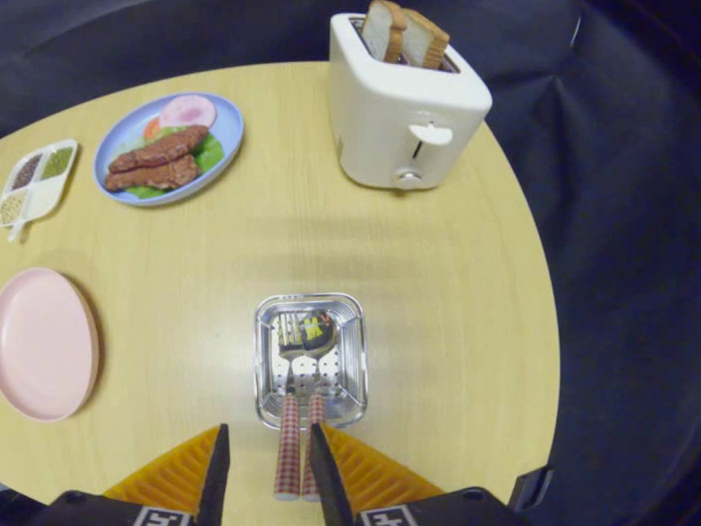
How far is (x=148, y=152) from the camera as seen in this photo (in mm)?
305

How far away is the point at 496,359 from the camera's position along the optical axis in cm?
32.4

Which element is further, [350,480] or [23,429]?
[23,429]

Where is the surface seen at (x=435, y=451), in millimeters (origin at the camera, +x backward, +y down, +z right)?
(-278, 222, 107)

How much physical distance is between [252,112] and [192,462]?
46.1cm

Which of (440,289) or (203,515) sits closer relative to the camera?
(203,515)

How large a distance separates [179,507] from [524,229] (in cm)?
45.9

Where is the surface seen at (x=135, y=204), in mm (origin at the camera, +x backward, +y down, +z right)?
(-306, -85, -241)

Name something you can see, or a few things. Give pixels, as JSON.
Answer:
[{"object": "silvery wire cutlery holder", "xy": [311, 360]}]

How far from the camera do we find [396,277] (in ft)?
1.114

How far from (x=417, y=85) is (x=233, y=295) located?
287 mm

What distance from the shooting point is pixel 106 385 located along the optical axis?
247 millimetres

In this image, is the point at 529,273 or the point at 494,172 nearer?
the point at 529,273

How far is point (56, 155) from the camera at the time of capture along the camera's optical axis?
31.4 centimetres

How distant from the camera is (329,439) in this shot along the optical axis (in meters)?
0.119

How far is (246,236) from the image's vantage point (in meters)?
0.334

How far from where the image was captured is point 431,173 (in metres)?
0.332

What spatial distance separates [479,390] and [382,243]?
0.215m
